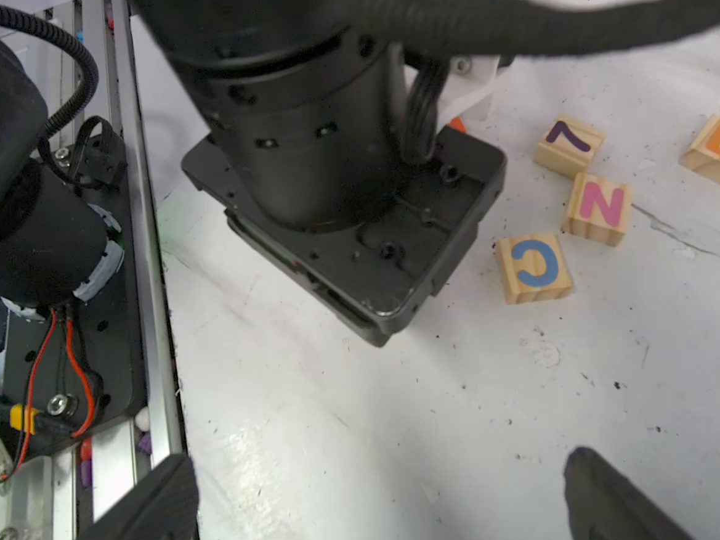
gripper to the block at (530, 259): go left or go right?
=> right
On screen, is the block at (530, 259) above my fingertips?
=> yes
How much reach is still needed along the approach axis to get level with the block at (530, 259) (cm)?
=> 12.1
